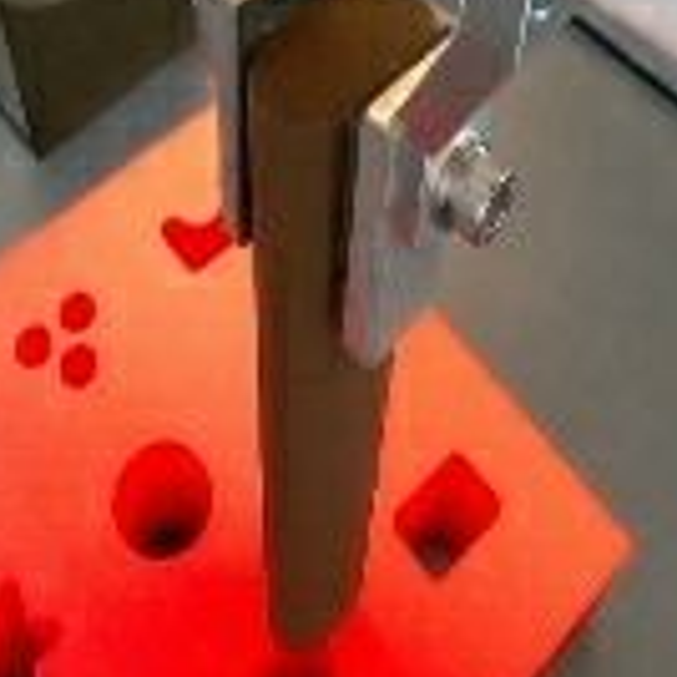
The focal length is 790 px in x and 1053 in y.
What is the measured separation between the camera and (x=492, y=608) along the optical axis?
0.268m

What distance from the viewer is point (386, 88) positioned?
0.123 meters

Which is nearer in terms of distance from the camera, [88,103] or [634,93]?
[88,103]

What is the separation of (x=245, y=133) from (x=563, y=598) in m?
0.190

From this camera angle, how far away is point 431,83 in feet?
0.347

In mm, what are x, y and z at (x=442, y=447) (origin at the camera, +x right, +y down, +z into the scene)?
(38, 30, 295)

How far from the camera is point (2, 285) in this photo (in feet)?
1.025

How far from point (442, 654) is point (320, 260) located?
159mm

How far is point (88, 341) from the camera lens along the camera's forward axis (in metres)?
0.304

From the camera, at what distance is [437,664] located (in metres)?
0.258

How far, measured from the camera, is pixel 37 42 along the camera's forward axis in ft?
1.248

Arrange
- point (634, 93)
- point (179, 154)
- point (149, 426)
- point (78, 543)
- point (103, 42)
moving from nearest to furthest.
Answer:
point (78, 543), point (149, 426), point (179, 154), point (103, 42), point (634, 93)

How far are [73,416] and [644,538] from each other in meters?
0.237

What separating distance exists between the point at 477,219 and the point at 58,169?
1.148 feet

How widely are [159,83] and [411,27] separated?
1.130 feet

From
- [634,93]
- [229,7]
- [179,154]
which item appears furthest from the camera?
[634,93]

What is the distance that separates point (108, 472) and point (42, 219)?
0.159 m

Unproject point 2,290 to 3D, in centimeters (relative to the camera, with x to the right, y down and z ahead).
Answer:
(-13.6, -1.5, 31.2)

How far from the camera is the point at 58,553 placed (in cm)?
26.4

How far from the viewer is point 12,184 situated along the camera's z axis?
0.406 metres

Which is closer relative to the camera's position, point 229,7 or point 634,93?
point 229,7

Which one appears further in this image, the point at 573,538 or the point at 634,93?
the point at 634,93

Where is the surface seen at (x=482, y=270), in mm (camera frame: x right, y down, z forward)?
(70, -25, 401)
